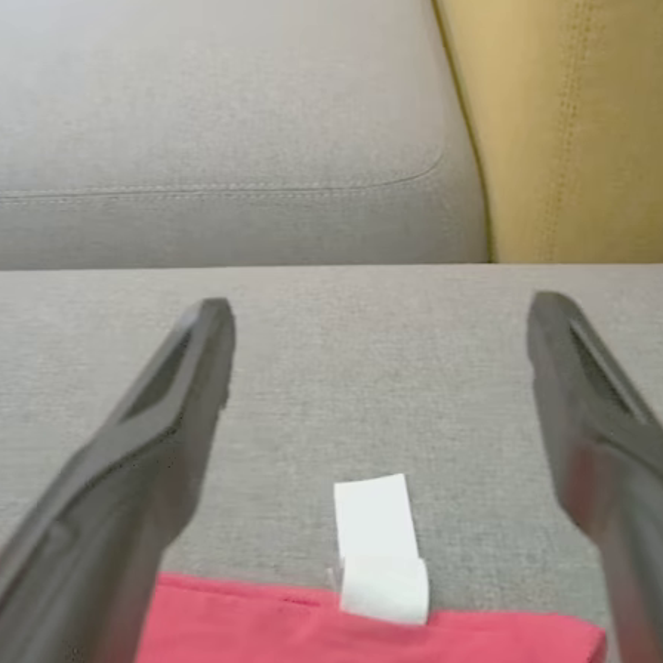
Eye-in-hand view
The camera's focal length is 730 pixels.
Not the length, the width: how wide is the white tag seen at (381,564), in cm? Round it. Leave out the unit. 3
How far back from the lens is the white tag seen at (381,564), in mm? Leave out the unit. 226
